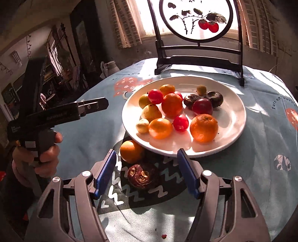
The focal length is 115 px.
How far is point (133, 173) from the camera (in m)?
0.142
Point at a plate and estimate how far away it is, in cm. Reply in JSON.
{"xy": [232, 119], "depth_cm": 17.6}
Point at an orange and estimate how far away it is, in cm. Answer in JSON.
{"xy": [131, 151], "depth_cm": 16.0}
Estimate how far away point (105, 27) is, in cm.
106.3
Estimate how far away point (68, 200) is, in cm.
5.7
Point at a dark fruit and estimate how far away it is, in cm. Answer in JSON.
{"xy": [142, 176], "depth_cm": 13.8}
